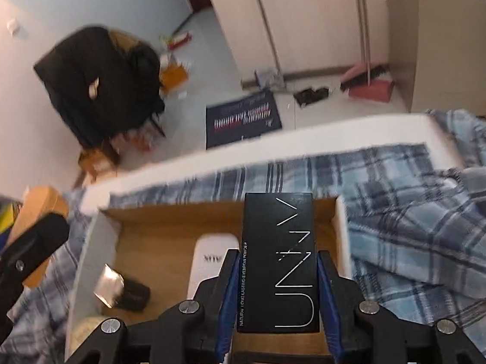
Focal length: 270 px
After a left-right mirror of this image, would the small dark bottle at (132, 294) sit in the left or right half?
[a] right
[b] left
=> [a]
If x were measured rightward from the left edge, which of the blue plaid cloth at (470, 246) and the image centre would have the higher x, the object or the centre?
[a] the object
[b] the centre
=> [a]
